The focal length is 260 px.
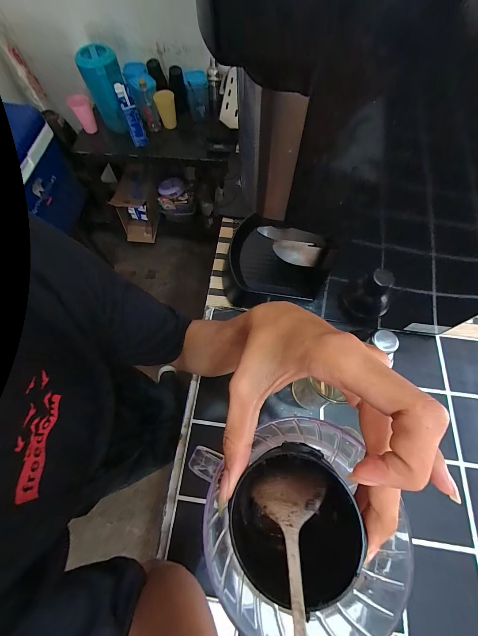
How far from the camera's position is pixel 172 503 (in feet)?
1.192

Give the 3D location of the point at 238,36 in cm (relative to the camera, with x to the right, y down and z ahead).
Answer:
(0.0, -17.4, 16.2)

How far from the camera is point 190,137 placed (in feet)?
3.818

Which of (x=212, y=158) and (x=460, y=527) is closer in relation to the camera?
(x=460, y=527)

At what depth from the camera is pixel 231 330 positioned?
0.814 feet

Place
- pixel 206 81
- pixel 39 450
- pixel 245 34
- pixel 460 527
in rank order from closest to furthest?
1. pixel 245 34
2. pixel 39 450
3. pixel 460 527
4. pixel 206 81

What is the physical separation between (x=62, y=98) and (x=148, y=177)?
0.406 m

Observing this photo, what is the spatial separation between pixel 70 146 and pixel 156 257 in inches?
25.59

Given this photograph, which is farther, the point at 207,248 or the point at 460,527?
the point at 207,248

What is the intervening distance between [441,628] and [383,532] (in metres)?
0.370

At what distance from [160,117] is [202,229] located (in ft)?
1.722

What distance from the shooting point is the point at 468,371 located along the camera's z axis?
1.406 ft

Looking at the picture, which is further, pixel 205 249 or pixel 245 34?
pixel 205 249

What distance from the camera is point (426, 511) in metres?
0.360

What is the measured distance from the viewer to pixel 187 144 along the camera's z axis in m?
1.165

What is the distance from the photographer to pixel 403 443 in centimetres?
9.9

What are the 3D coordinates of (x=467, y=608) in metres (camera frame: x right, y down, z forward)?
(0.277, 0.353, 0.318)

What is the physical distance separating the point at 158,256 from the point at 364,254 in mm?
1321

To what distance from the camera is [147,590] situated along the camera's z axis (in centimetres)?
26.0

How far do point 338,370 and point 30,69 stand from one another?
1605 mm

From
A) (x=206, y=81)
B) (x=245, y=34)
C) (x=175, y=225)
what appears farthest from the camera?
(x=175, y=225)

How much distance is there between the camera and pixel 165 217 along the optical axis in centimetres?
143.7

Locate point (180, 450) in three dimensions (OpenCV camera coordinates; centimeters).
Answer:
(-8.7, 19.9, 39.2)
